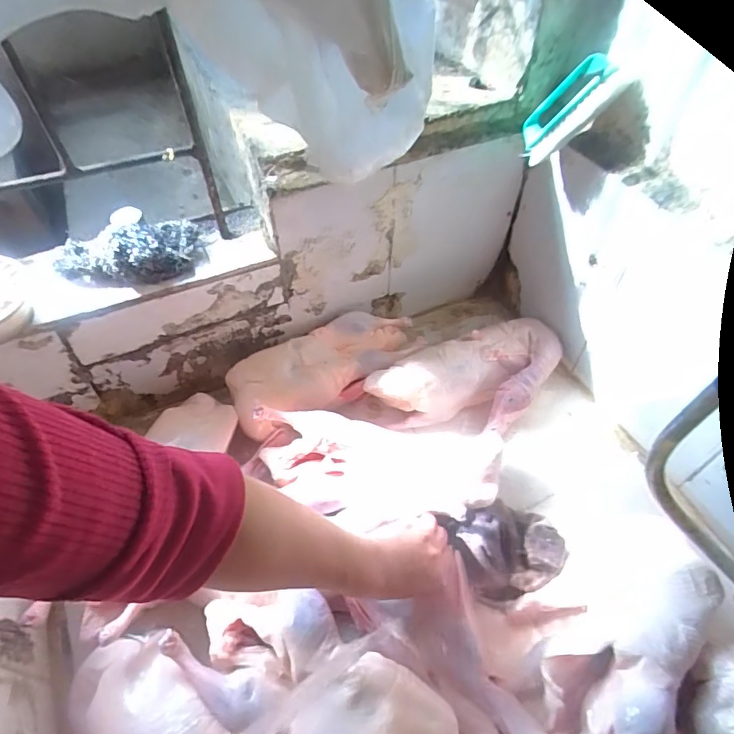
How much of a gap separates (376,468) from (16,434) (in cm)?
42.8

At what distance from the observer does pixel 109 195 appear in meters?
0.787

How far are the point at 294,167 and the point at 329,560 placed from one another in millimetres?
394

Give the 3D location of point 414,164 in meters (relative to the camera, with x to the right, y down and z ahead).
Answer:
(0.056, -0.239, 0.582)

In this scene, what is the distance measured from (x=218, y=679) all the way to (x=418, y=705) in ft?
0.594

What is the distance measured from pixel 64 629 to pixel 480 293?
716mm

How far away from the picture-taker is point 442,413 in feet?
2.177

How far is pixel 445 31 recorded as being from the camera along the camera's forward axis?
67.8 cm

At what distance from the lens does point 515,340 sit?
28.07 inches

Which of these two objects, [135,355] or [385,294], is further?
[385,294]

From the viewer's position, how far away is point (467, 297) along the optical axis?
2.703 feet

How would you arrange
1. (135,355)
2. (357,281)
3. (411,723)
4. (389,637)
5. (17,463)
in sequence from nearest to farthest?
(17,463) → (411,723) → (389,637) → (135,355) → (357,281)

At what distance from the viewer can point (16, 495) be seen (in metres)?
0.186

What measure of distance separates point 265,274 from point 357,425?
21.4 cm

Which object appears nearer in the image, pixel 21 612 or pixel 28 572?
pixel 28 572

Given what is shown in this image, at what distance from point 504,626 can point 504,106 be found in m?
0.615

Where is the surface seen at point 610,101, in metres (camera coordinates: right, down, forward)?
(0.267, -0.292, 0.542)

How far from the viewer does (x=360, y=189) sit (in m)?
0.564

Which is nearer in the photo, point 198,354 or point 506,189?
point 198,354

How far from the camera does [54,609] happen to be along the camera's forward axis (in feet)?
1.702

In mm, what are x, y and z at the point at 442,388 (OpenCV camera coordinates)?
(99, 29, 648)

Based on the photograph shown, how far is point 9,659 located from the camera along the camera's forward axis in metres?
0.416

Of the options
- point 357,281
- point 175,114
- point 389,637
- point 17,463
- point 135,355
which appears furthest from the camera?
point 175,114
